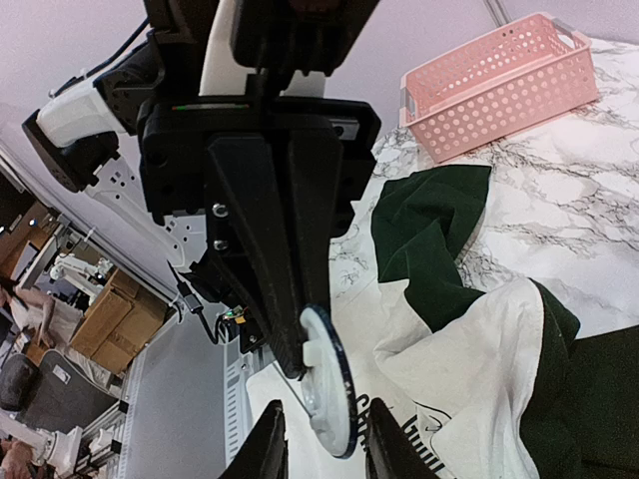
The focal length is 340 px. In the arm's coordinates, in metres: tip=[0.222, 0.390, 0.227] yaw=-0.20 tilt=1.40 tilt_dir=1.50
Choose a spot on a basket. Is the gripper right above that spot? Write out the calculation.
Basket: pixel (526, 72)
Spot straight below the gripper: (325, 414)
Offset right in the image: about 0.238 m
Offset up in the image: about 0.340 m
Image right, in the arm's axes = (cos(yaw), sin(yaw)) = (cos(-0.20), sin(-0.20)) = (0.980, -0.199)
Image up, in the arm's axes = (-sin(yaw), cos(yaw)) = (0.199, 0.980)
Move = offset right * image right + offset up * image up = 0.238 * (0.980, -0.199) + 0.340 * (0.199, 0.980) = (0.301, 0.286) m
Goal = tip + move = (0.222, 0.390) + (0.301, 0.286) = (0.523, 0.676) m
Length of the move = sqrt(0.301^2 + 0.286^2) = 0.415 m
Lined up (within 0.02 m)? 0.415 >= 0.02, so no
